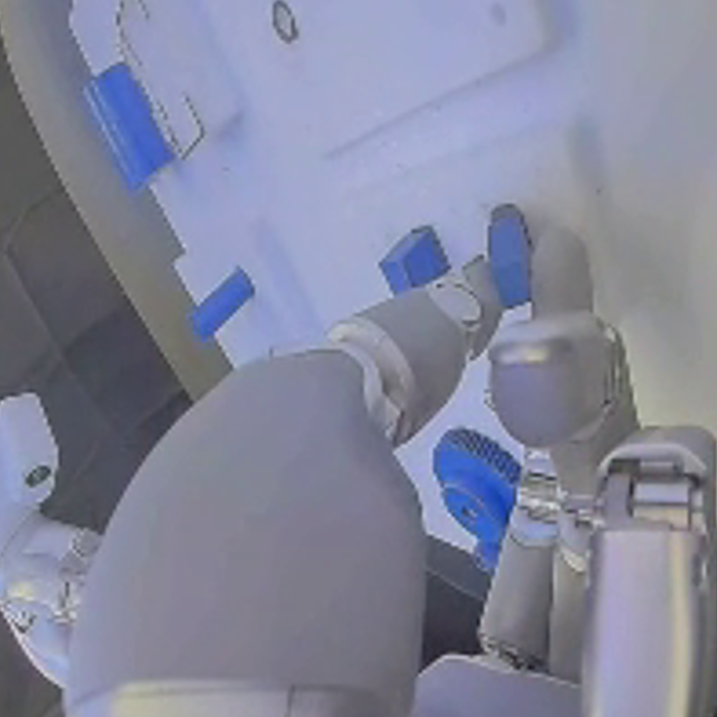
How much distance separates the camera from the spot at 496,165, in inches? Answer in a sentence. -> The spot at 496,165 sits 5.2in from the camera.
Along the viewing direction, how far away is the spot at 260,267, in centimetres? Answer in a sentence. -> The camera sees the spot at 260,267 at a depth of 27.9cm.
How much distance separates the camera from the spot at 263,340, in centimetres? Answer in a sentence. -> Looking through the camera, the spot at 263,340 is about 32.1cm away.
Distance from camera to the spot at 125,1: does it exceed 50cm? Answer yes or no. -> no
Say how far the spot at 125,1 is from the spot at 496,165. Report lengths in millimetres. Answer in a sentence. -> The spot at 496,165 lies at a distance from the spot at 125,1 of about 195mm.
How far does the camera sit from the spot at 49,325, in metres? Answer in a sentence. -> Measured from the camera, the spot at 49,325 is 1.145m away.
